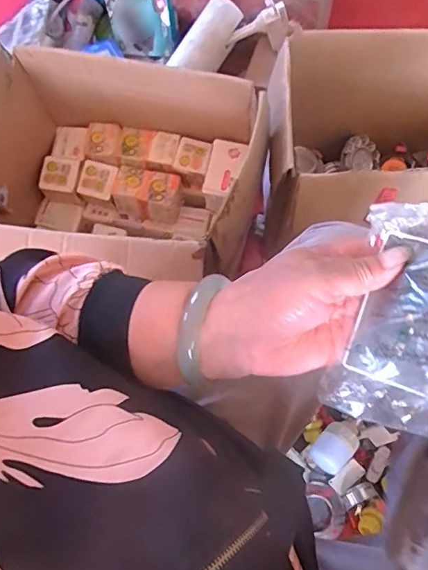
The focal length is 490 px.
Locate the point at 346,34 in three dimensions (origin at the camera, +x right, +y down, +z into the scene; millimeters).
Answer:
(176, -324, 656)

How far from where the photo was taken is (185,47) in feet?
3.040

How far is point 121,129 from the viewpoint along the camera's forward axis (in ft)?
2.582

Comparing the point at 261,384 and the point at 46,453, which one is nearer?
the point at 46,453

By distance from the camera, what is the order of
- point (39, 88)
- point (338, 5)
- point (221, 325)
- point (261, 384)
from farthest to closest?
point (338, 5), point (39, 88), point (261, 384), point (221, 325)

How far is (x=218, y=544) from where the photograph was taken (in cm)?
22.9

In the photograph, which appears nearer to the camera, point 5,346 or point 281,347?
point 5,346

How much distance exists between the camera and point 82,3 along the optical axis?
100.0cm

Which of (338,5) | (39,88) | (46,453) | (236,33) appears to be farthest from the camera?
(338,5)

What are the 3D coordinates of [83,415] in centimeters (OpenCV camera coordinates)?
(-6.6, 6.8, 25.1)

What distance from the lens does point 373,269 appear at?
0.279m

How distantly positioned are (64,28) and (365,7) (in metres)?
0.632

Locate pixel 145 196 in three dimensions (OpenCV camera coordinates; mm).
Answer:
(-99, -128, 751)

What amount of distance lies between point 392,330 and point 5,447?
20.4 cm

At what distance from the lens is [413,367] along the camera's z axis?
0.272 m

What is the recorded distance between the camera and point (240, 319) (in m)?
0.282

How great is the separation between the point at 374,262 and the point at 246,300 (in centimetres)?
7.9

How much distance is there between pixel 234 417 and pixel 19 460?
242mm

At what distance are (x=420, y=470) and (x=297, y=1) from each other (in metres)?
0.881

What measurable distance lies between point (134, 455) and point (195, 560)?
5.9cm

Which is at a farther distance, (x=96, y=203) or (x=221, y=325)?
(x=96, y=203)

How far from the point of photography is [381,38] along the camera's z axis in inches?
26.07

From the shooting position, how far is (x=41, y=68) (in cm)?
68.5
